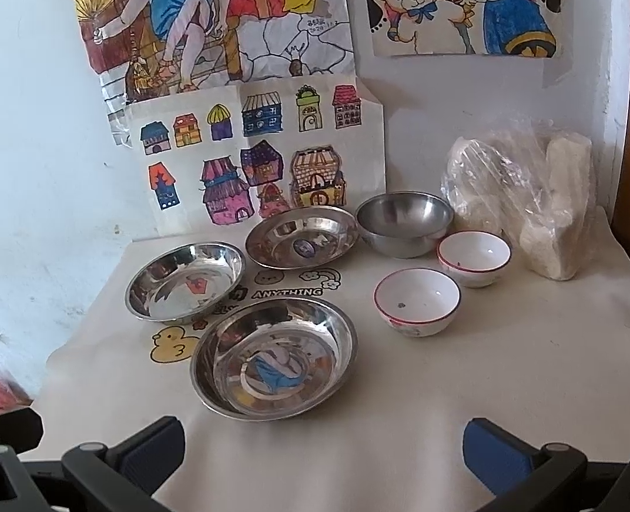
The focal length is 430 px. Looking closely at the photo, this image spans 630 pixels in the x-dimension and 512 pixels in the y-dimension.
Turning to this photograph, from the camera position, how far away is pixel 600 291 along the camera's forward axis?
0.458 metres

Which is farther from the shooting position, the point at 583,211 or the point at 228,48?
the point at 228,48

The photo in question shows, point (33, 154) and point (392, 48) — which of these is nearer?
point (392, 48)

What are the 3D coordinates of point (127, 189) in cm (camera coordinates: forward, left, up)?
(68.2, 31.5, 12.0)

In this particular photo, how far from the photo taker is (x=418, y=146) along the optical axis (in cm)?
60.9

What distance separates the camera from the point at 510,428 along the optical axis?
35.4cm

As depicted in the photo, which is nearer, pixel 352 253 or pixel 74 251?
pixel 352 253

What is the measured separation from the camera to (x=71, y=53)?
1.745ft

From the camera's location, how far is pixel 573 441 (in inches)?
12.85

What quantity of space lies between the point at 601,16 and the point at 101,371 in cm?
82.8

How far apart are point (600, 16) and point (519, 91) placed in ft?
0.584

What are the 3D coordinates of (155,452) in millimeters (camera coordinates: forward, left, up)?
(98, 42, -49)

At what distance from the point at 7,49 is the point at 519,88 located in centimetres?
78.0

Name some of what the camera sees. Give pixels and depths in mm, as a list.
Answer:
- deep steel bowl (404, 221): 589 mm

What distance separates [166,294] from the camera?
1.943ft

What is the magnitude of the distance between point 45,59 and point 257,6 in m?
0.341

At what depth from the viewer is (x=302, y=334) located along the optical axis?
0.481 meters

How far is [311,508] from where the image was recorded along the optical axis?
0.331 meters
